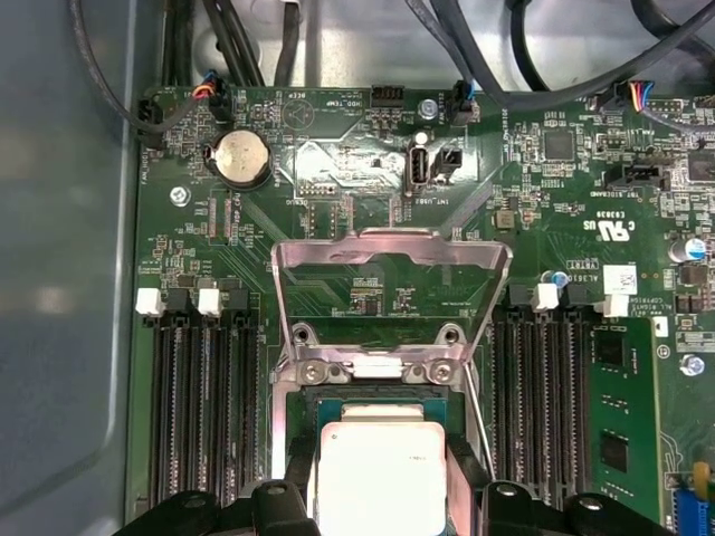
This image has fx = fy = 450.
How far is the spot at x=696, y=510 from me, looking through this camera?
roughly 0.155 m
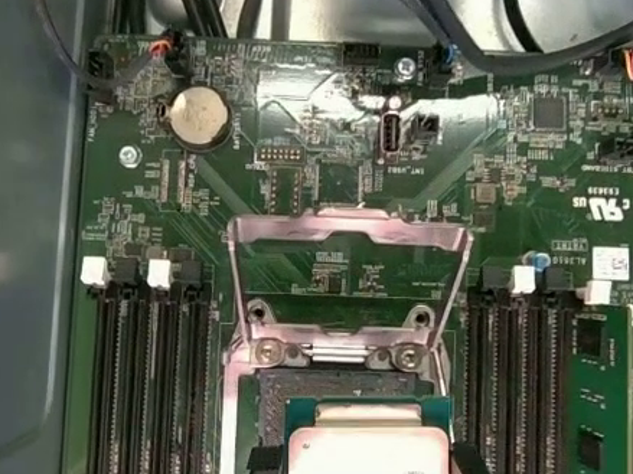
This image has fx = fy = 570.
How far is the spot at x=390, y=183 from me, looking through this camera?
roughly 0.199 m
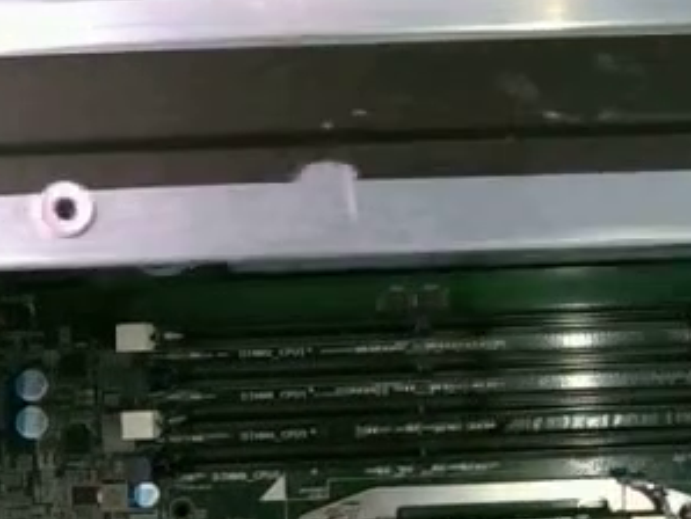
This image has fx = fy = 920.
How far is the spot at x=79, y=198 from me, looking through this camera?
roughly 0.078 m
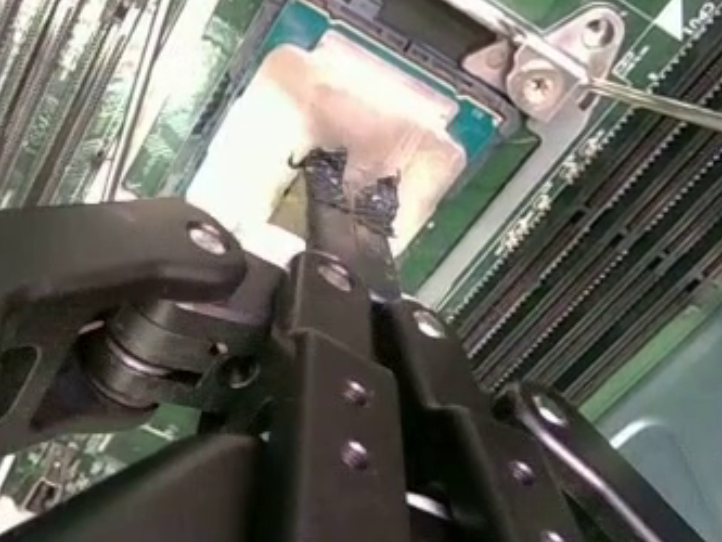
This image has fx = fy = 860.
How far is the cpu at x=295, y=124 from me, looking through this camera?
roughly 0.158 m
